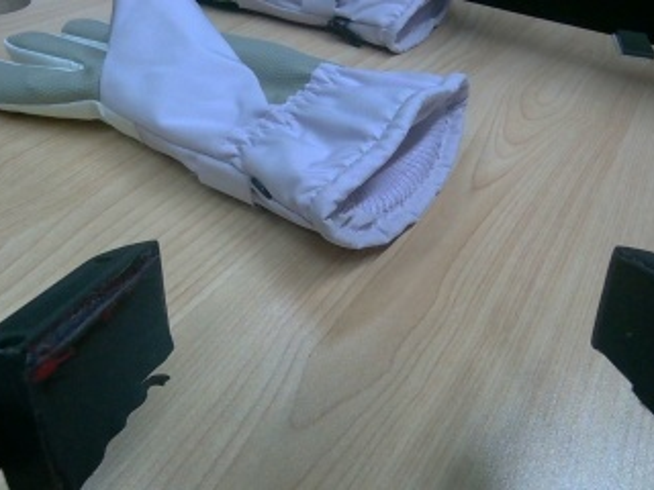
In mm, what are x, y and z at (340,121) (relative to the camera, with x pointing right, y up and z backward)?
(5, 46, -167)

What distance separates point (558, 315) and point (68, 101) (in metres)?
0.229

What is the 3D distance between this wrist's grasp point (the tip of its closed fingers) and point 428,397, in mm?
43

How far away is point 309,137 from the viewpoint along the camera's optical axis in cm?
16.7

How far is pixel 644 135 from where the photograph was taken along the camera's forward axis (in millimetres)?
233

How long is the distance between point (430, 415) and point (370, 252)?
0.213 ft

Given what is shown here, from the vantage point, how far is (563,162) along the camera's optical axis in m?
0.214

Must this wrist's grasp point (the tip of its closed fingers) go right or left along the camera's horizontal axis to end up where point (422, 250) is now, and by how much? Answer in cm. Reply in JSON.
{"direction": "right", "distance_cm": 2.4}

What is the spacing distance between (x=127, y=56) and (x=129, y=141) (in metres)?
0.040

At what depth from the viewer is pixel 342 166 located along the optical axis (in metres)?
0.153

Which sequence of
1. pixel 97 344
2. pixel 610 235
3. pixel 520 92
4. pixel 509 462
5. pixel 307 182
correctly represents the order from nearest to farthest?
pixel 97 344 → pixel 509 462 → pixel 307 182 → pixel 610 235 → pixel 520 92

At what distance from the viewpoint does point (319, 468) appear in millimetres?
113

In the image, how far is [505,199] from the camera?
0.632 ft

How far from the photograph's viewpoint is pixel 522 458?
0.379 ft

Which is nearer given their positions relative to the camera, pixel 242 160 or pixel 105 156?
pixel 242 160

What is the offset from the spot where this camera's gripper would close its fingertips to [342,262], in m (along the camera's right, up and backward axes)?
(-0.007, 0.001, -0.052)

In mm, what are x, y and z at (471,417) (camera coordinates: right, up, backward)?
(41, -49, -123)

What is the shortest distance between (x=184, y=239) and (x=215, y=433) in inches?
3.06

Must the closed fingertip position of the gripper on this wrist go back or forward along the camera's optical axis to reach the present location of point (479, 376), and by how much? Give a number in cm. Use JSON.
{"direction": "forward", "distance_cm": 1.9}

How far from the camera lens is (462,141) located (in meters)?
0.224

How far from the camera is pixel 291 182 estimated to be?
0.496 feet

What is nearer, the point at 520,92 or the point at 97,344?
the point at 97,344

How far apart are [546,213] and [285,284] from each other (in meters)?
0.116

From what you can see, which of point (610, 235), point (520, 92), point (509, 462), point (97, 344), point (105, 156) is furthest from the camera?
point (520, 92)

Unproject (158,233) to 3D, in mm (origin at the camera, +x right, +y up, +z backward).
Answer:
(-65, 4, -173)

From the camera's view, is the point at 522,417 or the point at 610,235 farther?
the point at 610,235

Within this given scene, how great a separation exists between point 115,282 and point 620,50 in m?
0.365
